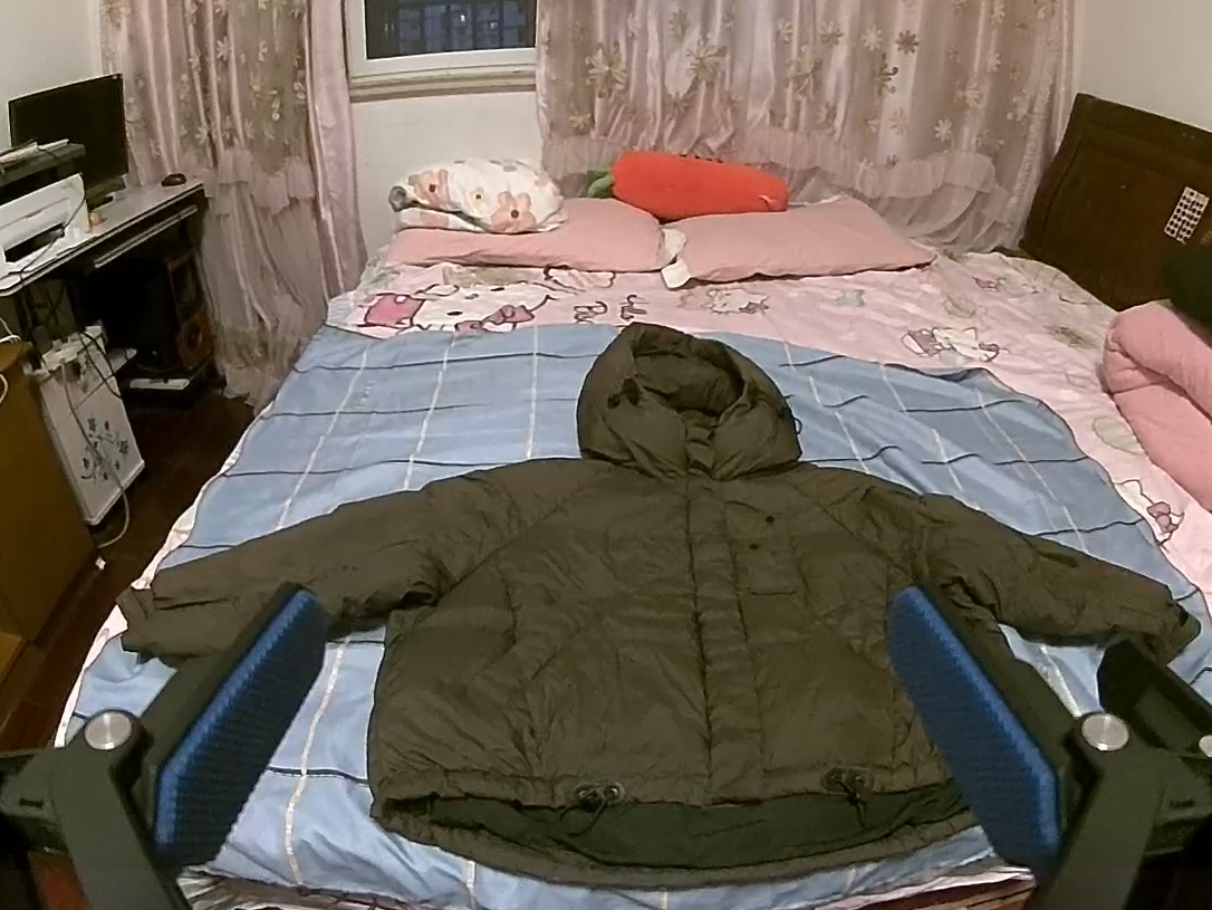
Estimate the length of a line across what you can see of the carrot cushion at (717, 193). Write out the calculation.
True size ≈ 56.0 cm
Edges: (589, 177), (787, 203)
Size in pixels = √((787 − 589)² + (203 − 177)²) = 200 px
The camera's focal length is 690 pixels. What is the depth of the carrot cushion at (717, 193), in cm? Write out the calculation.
Distance = focal length × true size / size in pixels = 690 × 56.0 / 200 = 193.2 cm
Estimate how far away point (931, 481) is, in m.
0.88
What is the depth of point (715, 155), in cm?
189.4
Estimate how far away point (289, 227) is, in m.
1.86
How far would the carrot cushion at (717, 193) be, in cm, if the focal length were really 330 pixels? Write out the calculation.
Distance = focal length × true size / size in pixels = 330 × 56.0 / 200 = 92.4 cm
